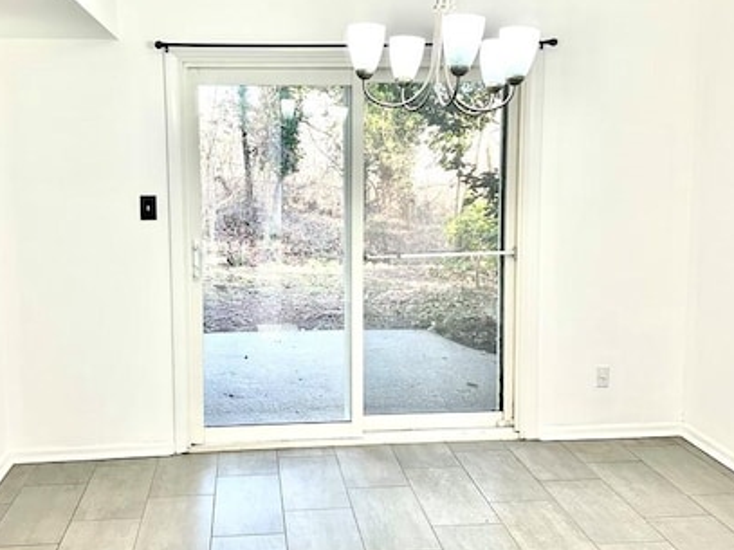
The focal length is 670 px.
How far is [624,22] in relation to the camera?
3346 mm

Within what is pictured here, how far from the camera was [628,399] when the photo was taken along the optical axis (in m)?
3.70

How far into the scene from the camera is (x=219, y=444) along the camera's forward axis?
3.42m

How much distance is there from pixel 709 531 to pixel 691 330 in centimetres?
110

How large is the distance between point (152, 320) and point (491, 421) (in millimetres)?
1858

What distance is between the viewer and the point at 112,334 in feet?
10.4

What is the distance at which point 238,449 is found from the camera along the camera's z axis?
340cm

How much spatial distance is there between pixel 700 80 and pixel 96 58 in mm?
2927

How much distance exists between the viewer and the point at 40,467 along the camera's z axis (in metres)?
3.16

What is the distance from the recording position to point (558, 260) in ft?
11.5

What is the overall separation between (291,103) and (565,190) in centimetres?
145

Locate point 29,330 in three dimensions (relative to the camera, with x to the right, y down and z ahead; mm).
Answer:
(-1632, 272, 3111)

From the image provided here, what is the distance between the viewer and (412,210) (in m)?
3.48

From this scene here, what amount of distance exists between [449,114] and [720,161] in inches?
50.2

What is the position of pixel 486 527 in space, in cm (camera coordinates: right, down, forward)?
(46, 99, 279)

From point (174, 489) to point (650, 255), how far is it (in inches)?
102

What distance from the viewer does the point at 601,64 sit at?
133 inches

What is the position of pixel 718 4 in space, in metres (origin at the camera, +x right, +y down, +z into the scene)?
(1.65, -1.29, 3.25)
